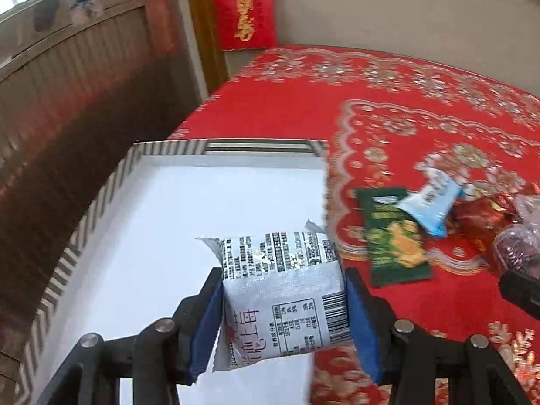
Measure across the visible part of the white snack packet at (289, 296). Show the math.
Real size ≈ 4.9 cm
Opposite edges: (223, 303), (345, 292)
Apparent size = sqrt((345 - 223)^2 + (303 - 292)^2) = 122 px
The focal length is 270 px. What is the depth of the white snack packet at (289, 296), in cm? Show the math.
Distance = focal length * real size / apparent size = 270 * 4.9 / 122 = 10.8 cm
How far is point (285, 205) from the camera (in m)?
0.24
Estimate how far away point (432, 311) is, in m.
0.17
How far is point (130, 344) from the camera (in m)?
0.07
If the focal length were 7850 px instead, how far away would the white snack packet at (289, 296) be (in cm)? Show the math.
Distance = focal length * real size / apparent size = 7850 * 4.9 / 122 = 315.3 cm
